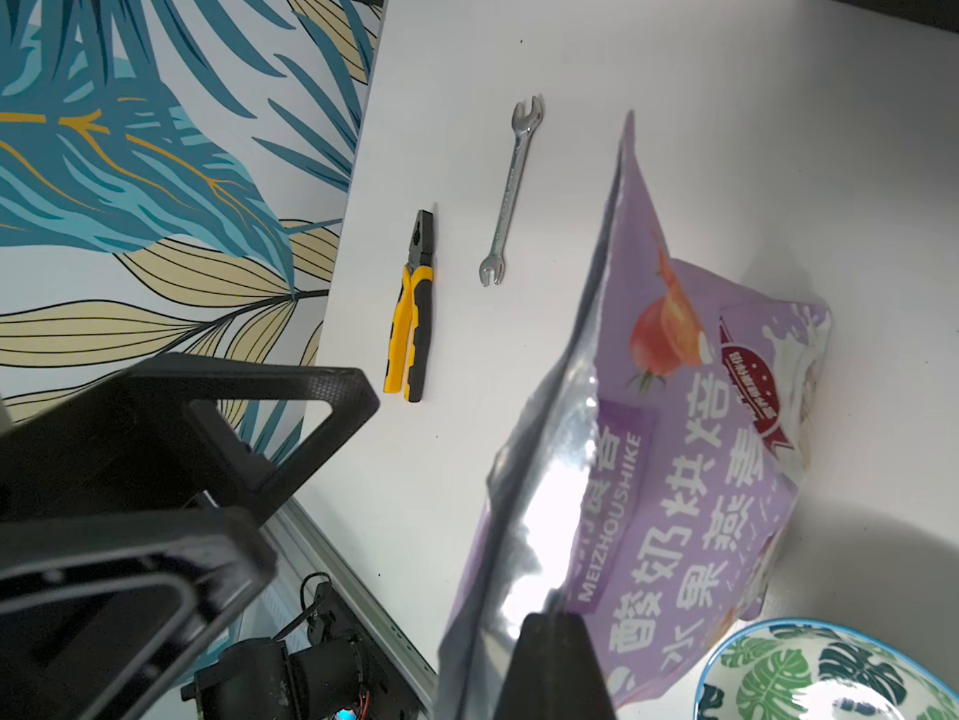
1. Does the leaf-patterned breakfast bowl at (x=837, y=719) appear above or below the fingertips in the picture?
below
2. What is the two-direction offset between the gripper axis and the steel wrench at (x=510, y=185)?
3.7 cm to the left and 3.6 cm up
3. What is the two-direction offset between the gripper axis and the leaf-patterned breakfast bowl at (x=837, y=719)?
14.5 cm to the right and 16.8 cm down
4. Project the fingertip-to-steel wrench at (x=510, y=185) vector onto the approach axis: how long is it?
36.6 cm
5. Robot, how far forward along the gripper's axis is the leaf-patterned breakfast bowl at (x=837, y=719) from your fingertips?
7.9 cm
